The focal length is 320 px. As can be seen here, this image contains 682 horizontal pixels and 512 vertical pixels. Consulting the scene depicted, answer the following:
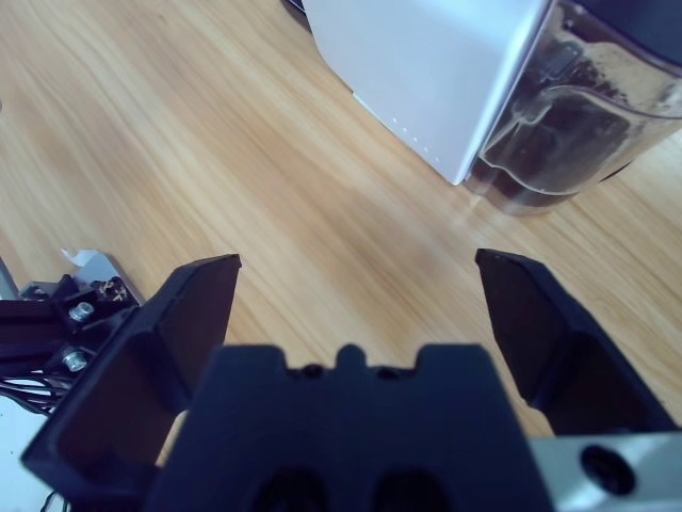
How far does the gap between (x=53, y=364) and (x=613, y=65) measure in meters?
0.39

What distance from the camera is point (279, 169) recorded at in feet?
0.95

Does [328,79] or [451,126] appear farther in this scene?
[328,79]

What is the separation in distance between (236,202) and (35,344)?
0.18 metres

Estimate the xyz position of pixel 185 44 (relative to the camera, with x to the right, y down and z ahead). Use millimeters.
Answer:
(-168, -233, 321)

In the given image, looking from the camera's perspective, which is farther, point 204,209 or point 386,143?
point 204,209

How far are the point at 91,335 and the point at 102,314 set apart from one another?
0.063ft

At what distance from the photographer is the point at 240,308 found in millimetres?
282

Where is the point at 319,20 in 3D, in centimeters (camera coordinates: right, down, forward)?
(-2.3, -18.4, 23.1)

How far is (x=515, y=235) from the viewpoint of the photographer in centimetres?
25.1

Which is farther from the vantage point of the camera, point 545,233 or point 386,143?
point 386,143

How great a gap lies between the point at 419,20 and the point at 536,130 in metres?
0.08

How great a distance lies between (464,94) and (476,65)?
22 millimetres

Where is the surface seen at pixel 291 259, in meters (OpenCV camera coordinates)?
(-0.051, -0.010, 0.279)

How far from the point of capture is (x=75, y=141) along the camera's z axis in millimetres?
331

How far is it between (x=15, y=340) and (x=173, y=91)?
259mm

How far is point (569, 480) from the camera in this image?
0.04 meters

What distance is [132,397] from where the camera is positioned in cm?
7.0

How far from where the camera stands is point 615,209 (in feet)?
0.79

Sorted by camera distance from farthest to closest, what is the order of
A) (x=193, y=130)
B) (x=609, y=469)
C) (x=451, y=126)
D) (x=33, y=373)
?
1. (x=193, y=130)
2. (x=33, y=373)
3. (x=451, y=126)
4. (x=609, y=469)

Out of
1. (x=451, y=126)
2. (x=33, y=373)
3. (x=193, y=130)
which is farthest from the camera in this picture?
(x=193, y=130)

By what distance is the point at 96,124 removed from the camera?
0.33m

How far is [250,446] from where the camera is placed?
0.141 ft
